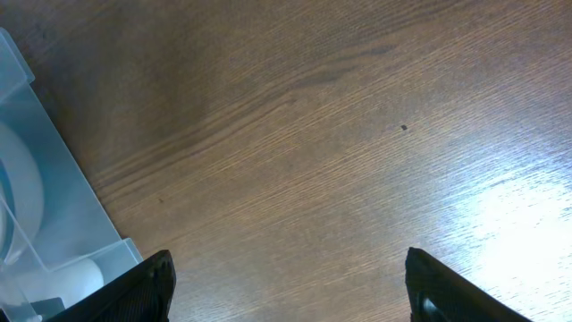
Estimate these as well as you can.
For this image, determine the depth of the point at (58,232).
That's 13.4 in.
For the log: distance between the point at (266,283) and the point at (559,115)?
approx 12.2 in
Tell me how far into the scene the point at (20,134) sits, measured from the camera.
The point at (20,134) sits about 13.0 in away.
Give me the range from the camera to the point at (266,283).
12.1 in.
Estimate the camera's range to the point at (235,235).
About 12.0 in from the camera.
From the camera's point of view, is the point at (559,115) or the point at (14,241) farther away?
I'd go with the point at (14,241).
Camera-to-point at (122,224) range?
Looks like 12.8 in.
